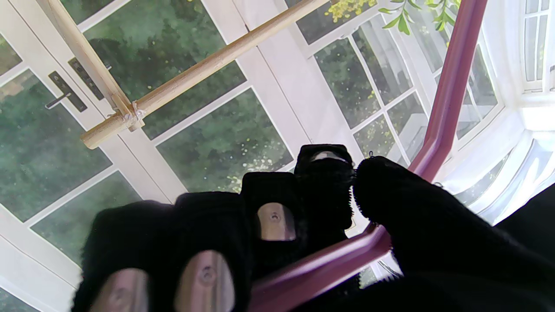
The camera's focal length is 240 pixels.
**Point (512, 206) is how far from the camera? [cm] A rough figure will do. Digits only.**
66

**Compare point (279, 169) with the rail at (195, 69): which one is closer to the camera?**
rail at (195, 69)

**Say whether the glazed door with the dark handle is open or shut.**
It looks shut

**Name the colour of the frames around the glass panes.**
White

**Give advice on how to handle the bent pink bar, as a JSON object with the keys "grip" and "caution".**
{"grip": "close the fingers firmly around the bar", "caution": "move it slowly so it doesn't hit the glass panes"}

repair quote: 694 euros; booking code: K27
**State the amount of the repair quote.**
The repair quote is 694 euros.

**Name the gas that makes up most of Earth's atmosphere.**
Nitrogen

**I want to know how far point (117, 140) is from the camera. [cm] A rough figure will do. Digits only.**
45

